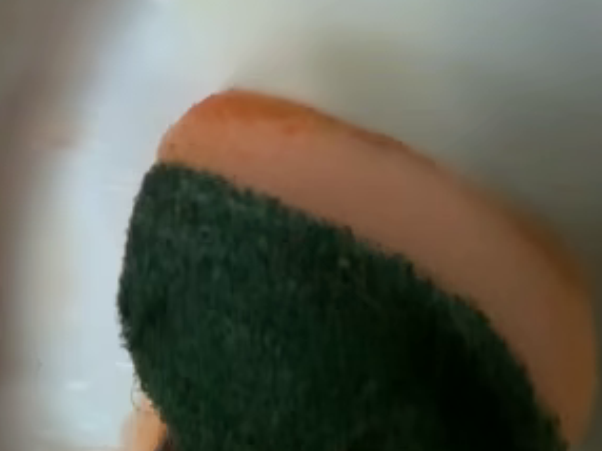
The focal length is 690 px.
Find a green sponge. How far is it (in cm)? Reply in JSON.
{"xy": [314, 361], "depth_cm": 7.4}
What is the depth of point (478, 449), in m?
0.09
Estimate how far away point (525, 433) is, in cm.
8.8
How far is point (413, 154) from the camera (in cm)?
8.9
